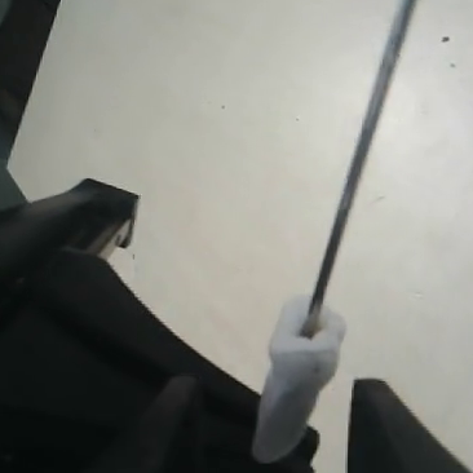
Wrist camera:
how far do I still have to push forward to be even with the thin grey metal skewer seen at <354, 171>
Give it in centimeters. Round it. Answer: About 28cm along the axis.
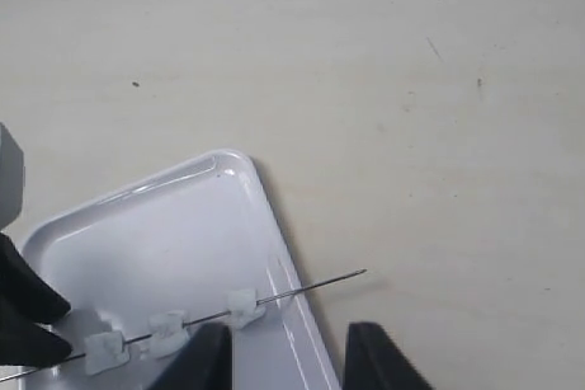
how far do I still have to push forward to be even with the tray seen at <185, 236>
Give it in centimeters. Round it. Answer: About 33cm along the axis.
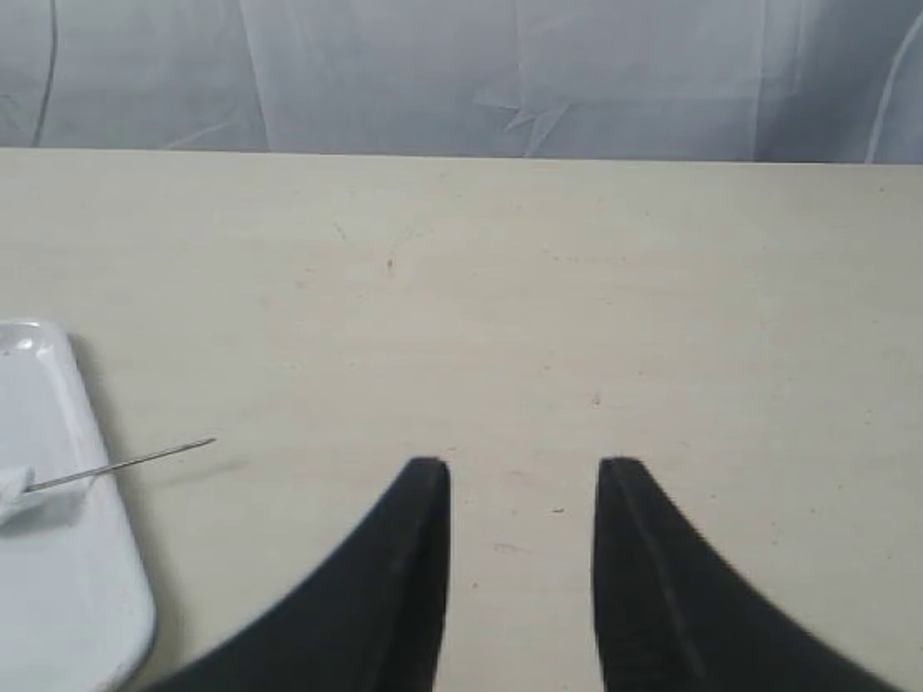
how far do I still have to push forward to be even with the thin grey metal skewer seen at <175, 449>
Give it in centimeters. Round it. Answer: About 24cm along the axis.
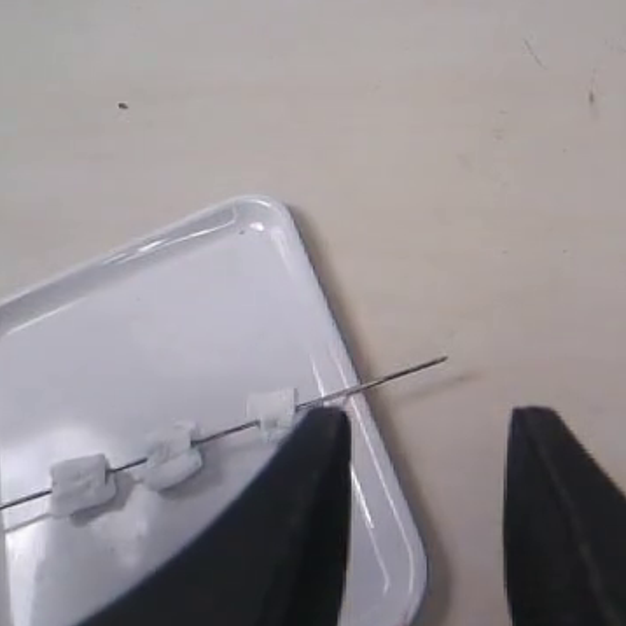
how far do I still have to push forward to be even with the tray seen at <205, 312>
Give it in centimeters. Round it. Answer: About 32cm along the axis.
